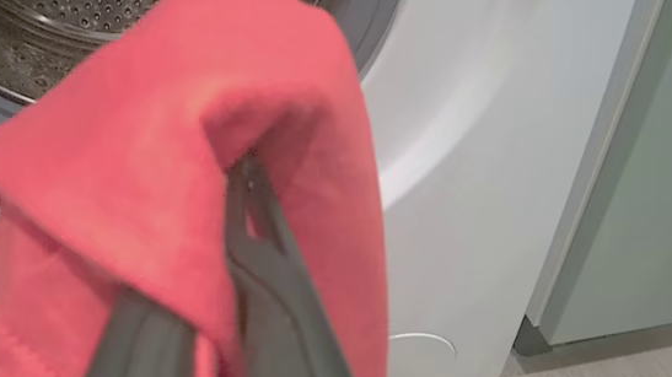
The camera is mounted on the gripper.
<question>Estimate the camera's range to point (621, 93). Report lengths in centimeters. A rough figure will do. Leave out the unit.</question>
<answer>44</answer>
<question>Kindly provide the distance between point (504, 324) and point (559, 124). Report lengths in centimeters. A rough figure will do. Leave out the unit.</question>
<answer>22</answer>
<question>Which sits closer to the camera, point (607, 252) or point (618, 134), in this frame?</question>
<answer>point (618, 134)</answer>
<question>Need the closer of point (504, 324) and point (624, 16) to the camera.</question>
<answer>point (624, 16)</answer>
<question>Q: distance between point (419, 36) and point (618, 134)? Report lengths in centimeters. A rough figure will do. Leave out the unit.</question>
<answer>18</answer>
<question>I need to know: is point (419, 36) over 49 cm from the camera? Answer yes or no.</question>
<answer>no</answer>
